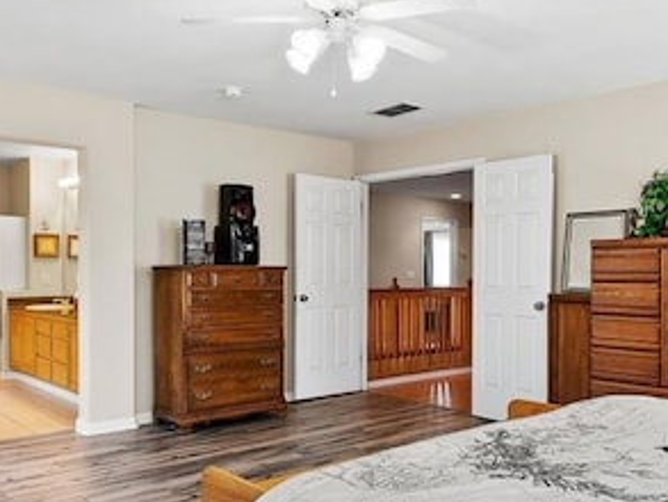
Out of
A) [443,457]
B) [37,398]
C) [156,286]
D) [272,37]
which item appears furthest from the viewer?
[37,398]

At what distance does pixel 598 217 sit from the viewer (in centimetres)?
493

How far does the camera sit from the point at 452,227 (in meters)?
10.4

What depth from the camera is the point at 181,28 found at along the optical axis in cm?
382

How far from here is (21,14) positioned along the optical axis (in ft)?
12.2

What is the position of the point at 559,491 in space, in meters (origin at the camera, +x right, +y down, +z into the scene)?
(0.58, 0.62, 1.74)

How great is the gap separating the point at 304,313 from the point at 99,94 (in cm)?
260

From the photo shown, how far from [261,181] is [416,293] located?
255 cm

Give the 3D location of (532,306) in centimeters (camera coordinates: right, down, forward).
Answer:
(157, 44, 531)

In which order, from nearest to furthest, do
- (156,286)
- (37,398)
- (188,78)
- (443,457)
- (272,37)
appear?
(443,457), (272,37), (188,78), (156,286), (37,398)

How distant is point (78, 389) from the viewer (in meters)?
6.06

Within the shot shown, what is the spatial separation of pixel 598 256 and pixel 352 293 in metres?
3.03

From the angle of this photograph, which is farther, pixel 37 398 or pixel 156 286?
pixel 37 398

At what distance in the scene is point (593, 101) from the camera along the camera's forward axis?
196 inches

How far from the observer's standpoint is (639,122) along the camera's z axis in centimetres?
467

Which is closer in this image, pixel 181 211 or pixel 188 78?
pixel 188 78

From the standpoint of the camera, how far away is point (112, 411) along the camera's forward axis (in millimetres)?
5551

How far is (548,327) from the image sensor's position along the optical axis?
518 cm

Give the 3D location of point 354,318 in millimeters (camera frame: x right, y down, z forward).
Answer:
(235, 671, 7005)

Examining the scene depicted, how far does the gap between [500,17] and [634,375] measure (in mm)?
2314

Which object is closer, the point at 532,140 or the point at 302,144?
the point at 532,140

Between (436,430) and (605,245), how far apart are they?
1.98m

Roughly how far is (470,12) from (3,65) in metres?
3.05
